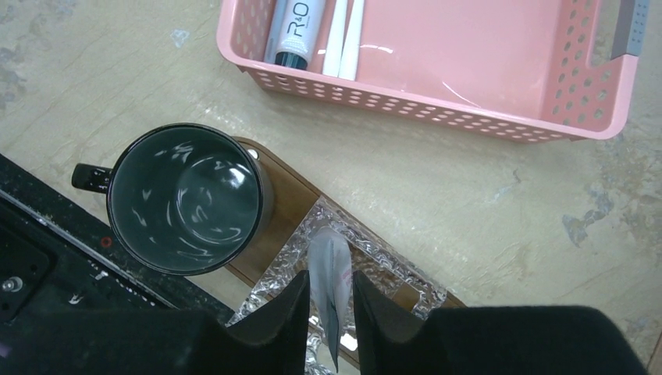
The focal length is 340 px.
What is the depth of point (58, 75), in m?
0.31
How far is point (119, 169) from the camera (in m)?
0.20
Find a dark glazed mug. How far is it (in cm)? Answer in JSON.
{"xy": [185, 187], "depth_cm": 27.1}
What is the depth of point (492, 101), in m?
0.32
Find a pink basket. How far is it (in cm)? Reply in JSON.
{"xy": [475, 66], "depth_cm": 32.0}
